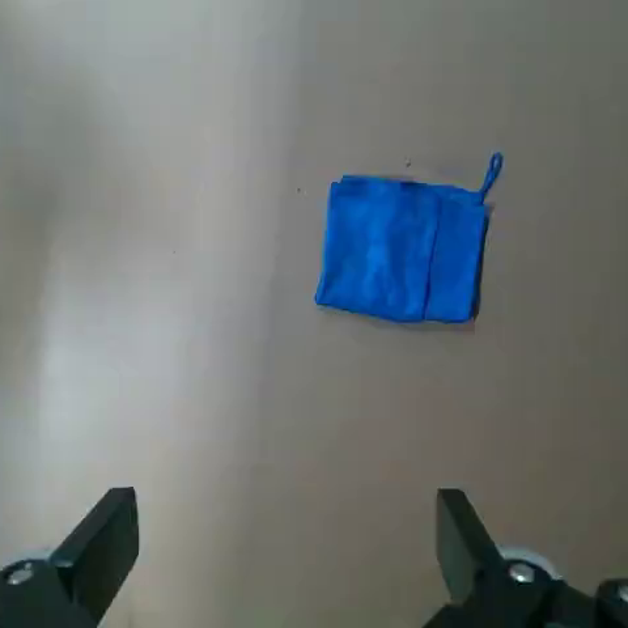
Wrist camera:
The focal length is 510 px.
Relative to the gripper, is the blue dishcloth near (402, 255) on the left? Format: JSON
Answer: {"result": false}
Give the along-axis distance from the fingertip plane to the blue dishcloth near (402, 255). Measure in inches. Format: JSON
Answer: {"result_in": 16.3}
